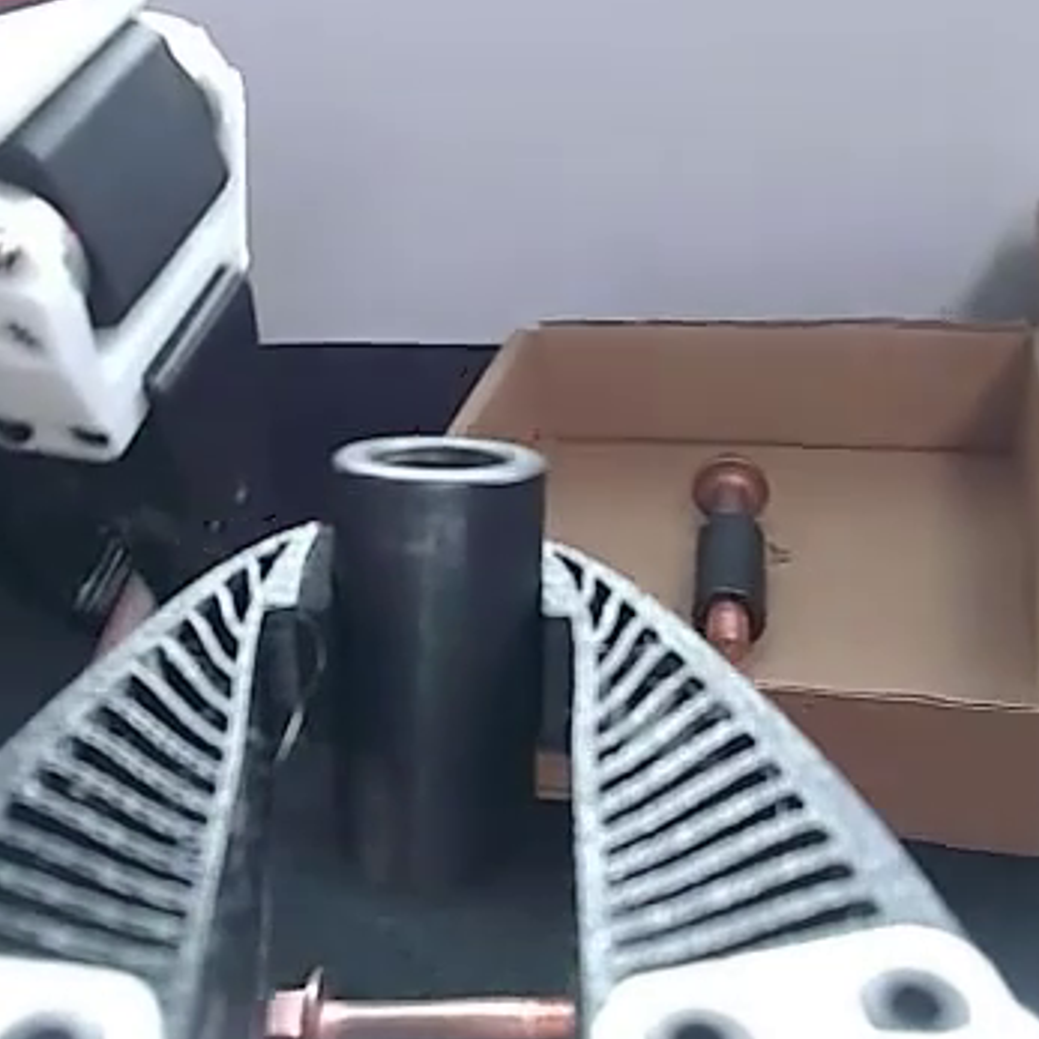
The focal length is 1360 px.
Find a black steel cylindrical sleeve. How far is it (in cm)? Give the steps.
Position in the image: (441, 675)
Endpoints: (330, 663), (540, 663)
Size in pixels = 540 - 330 = 210 px
Real size ≈ 1.9 cm
Depth = focal length * real size / size in pixels = 1360 * 1.9 / 210 = 12.3 cm
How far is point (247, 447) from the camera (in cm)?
20.3
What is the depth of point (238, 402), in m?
0.20
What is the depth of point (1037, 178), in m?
0.45
